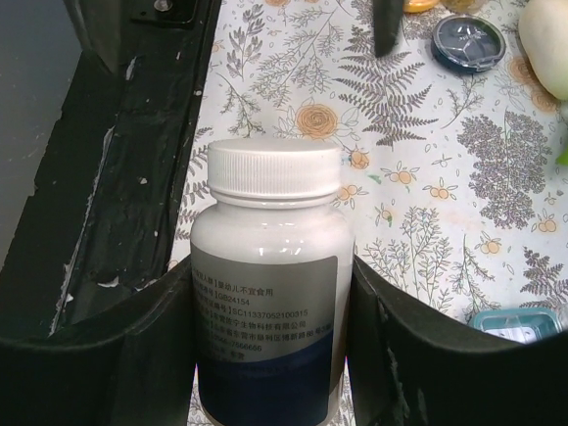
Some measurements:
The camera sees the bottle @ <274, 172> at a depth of 9.6 cm.
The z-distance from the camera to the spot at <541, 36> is 38.3 cm.
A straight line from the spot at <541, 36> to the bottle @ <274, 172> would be 41.9 cm long.
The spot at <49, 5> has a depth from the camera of 41.7 cm.
